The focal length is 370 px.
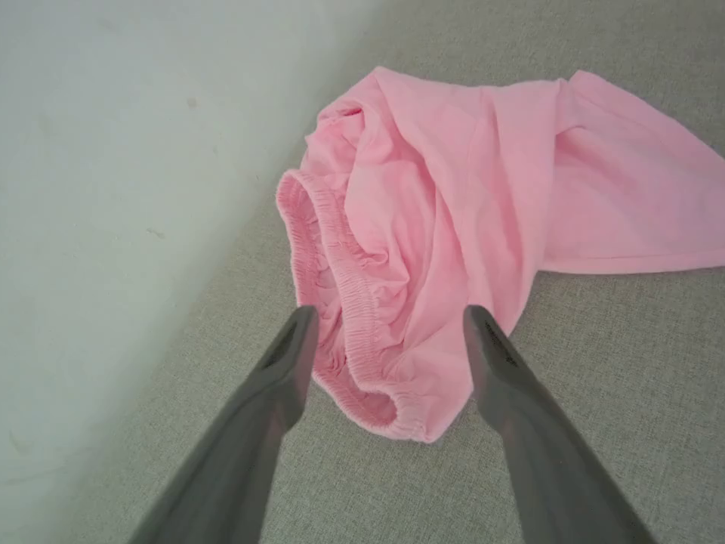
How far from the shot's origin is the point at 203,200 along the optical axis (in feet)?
1.381

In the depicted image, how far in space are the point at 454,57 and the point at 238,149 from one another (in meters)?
0.253

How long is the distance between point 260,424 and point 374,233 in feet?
0.594

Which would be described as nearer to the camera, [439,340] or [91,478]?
[439,340]

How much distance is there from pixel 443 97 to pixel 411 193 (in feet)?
0.246

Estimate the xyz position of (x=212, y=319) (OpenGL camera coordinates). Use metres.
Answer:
(-0.120, -0.038, -0.314)

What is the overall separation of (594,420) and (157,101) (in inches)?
16.10

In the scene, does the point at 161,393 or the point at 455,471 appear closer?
the point at 455,471

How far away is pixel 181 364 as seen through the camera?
1.010 feet

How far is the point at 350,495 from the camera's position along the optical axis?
0.210m

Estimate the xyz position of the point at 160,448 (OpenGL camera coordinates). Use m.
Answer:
(-0.144, -0.127, -0.282)

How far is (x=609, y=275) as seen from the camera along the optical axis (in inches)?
7.80

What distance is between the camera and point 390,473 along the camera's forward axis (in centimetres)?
20.6

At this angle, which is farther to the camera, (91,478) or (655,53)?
(91,478)

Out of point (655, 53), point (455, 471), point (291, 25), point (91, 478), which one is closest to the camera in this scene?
point (455, 471)

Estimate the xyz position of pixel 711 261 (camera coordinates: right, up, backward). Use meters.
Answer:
(0.186, 0.005, -0.175)

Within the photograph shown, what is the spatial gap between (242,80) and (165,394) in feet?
1.035

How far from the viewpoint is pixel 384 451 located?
0.693 ft

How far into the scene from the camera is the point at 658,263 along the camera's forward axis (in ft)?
0.602

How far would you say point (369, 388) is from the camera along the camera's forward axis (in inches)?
8.00

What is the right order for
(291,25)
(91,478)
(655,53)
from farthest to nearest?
(291,25), (91,478), (655,53)

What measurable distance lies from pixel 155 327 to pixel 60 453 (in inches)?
5.84

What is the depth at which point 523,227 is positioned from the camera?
7.86 inches
